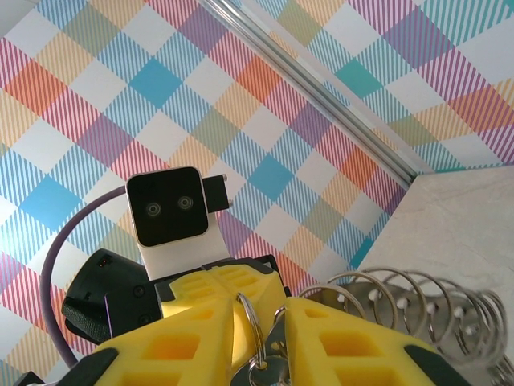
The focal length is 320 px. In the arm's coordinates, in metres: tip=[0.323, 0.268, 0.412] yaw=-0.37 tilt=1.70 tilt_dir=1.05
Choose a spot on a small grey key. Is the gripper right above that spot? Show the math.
Small grey key: at (261, 371)
Spot straight below the gripper: below the image
Gap right in the image: about -0.019 m
Gap up in the image: about 0.004 m
Image right, in the arm's axes = (cos(yaw), sin(yaw)) = (cos(-0.37), sin(-0.37)) = (0.932, -0.362)
Image up, in the arm's axes = (-sin(yaw), cos(yaw)) = (0.362, 0.932)
Move = gap right * image right + gap up * image up = -0.019 * (0.932, -0.362) + 0.004 * (0.362, 0.932) = (-0.016, 0.011) m
New position = tip + move = (0.323, 0.268) + (-0.016, 0.011) = (0.307, 0.279) m
Distance to move = sqrt((-0.016)^2 + 0.011^2) = 0.019 m
Lined up (within 0.02 m)? 0.019 < 0.02, so yes
